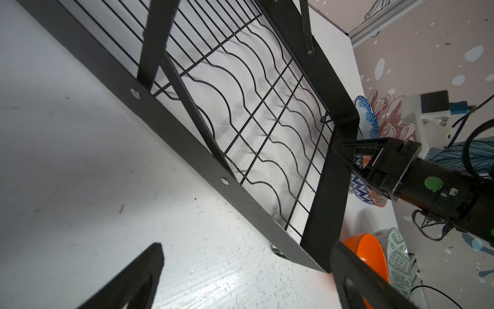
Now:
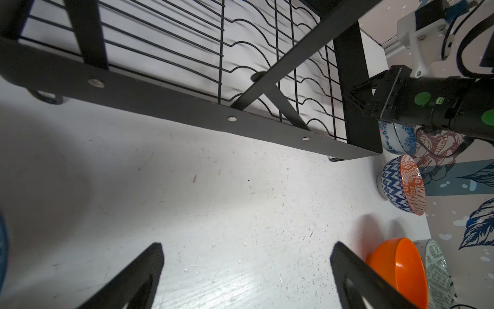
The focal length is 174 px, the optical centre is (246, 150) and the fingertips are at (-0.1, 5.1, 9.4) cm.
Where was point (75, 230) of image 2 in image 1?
out of view
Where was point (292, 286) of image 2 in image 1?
[251, 304]
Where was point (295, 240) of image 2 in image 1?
[253, 255]
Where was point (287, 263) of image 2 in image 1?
[244, 281]
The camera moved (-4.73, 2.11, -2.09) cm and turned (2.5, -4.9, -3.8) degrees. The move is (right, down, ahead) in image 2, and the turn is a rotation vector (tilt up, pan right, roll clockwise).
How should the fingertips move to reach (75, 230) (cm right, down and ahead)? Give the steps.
In image 1: out of view, so can't triangulate
Estimated depth: about 13.1 cm
Right of the camera: about -12.9 cm
Down from the camera: about 5.6 cm
Offset = (right, down, depth) - fingertips = (-12.9, 5.6, 13.1) - (-0.1, 5.1, 9.4) = (-12.8, 0.5, 3.7) cm
Between the fingers? no
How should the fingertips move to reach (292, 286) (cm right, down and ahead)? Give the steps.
In image 1: (251, 304)
Lens distortion: small
Without the rotation = (251, 304) rotated by (-2.5, 4.9, 3.8) degrees = (255, 319)
Disparity in x = 255 - 292 = -37 px
Pixels from centre = 255 - 246 = 9 px
Depth = (focal length * move right - pixels from centre * move ahead) / disparity = (174 * (-4.73) - 9 * (-2.09)) / (-37) = (-823.02 - (-18.81)) / (-37) = -804.21 / (-37) = 21.7 cm
Right of the camera: about 5.8 cm
Down from the camera: about 15.9 cm
Offset = (right, down, depth) - fingertips = (5.8, 15.9, 21.7) - (-0.1, 5.1, 9.4) = (5.9, 10.8, 12.3) cm
Between the fingers? no
